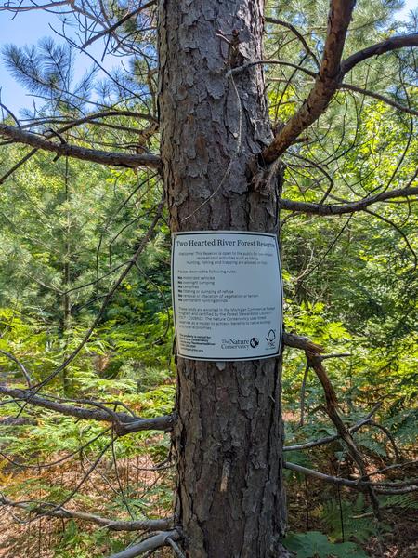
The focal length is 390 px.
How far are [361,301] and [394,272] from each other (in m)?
0.42

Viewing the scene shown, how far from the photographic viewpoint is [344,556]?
125 centimetres

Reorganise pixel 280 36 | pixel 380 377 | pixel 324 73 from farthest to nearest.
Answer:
pixel 380 377 → pixel 280 36 → pixel 324 73

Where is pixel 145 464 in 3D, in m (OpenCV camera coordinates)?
(-0.53, 1.54, 3.20)

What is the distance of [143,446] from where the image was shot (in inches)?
104

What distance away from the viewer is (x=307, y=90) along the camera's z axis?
2818 millimetres

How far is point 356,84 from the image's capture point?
9.26 ft

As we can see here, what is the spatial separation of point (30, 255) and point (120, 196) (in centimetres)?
139

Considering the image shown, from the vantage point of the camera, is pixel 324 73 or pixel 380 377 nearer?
pixel 324 73

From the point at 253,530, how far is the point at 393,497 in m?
1.57

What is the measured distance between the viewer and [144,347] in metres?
3.68

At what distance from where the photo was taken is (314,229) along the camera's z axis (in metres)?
4.69

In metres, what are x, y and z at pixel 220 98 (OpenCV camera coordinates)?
(0.03, -0.43, 0.92)

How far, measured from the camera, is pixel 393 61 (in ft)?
8.49

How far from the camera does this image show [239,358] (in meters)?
0.88

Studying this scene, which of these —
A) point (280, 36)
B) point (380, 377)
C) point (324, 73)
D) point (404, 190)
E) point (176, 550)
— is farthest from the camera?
point (380, 377)

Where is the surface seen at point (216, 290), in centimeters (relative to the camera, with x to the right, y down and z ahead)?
(2, 3, 88)

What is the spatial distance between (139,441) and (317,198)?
8.67ft

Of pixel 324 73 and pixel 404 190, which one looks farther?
pixel 404 190

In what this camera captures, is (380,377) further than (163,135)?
Yes

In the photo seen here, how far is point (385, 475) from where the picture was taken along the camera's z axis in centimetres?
256

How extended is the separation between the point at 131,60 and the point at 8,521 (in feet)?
10.7

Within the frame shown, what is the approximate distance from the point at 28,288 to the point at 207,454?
13.7 ft
